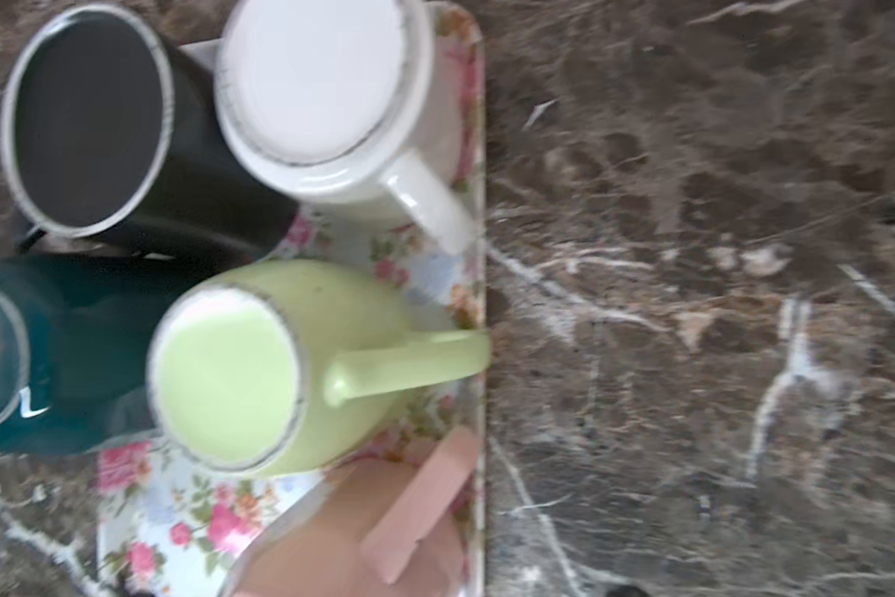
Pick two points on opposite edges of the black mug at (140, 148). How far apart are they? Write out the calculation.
Real size: about 8.0 cm
Edge pixels: (31, 221), (213, 100)
Apparent size = sqrt((213 - 31)^2 + (221 - 100)^2) = 219 px
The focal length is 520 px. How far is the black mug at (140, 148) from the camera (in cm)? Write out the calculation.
Distance from the camera = focal length * real size / apparent size = 520 * 8.0 / 219 = 19.0 cm
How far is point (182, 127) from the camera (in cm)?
18.2
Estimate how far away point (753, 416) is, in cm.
21.5
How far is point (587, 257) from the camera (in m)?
0.233
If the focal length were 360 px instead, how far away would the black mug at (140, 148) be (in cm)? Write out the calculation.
Distance from the camera = focal length * real size / apparent size = 360 * 8.0 / 219 = 13.2 cm
